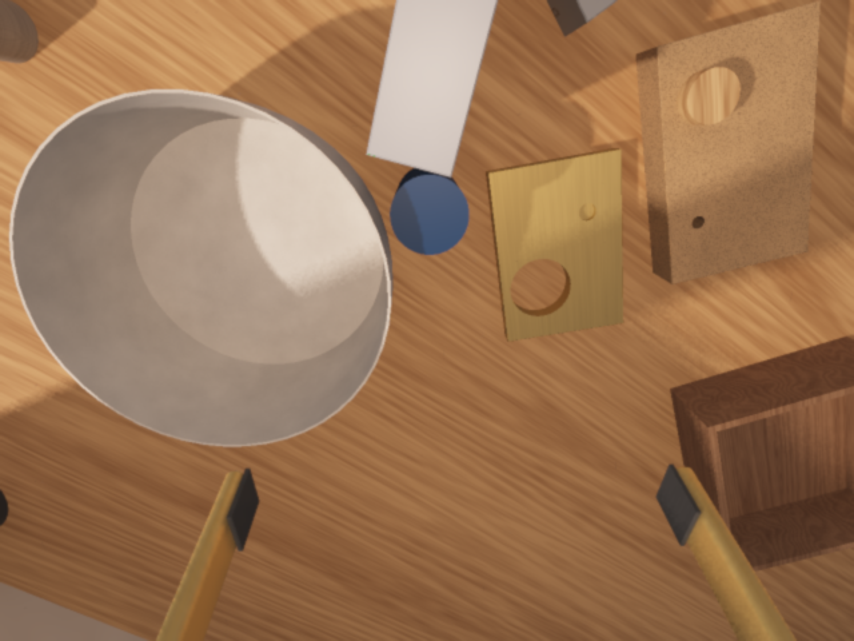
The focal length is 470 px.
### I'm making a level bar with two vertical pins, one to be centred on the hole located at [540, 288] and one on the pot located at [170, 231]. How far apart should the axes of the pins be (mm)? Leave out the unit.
218

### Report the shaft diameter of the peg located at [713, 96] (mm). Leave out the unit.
32

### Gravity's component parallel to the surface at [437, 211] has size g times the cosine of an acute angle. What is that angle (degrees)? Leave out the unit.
90

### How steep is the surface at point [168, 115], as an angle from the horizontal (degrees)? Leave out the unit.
83

